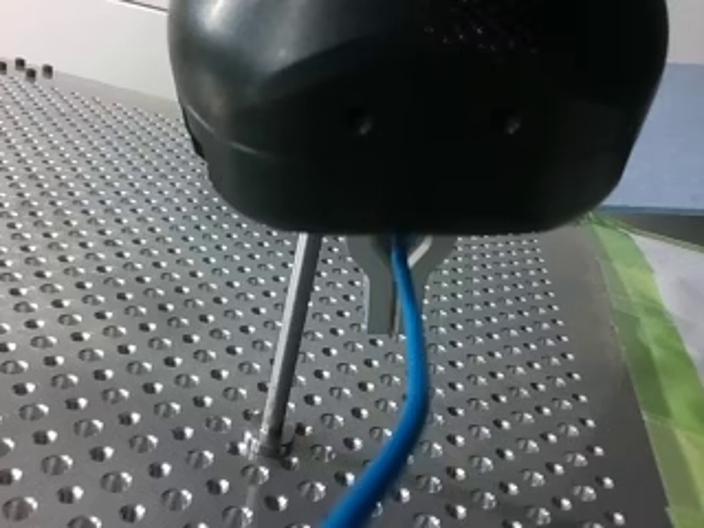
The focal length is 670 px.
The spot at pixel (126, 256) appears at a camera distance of 35.2 centimeters.
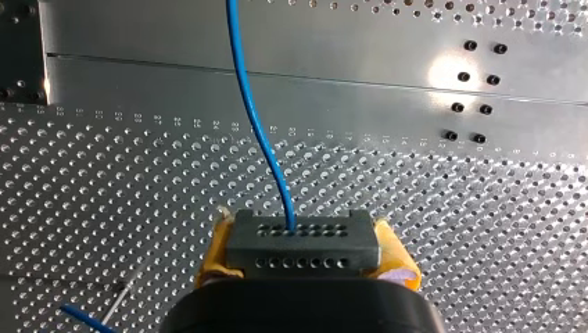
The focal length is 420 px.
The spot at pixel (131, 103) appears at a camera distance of 42.8 centimeters.
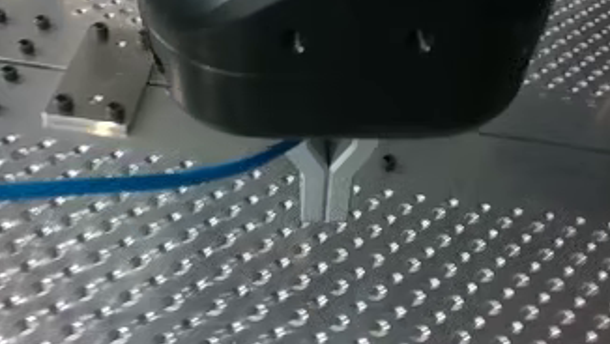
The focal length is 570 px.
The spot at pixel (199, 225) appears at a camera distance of 29.9 centimeters.
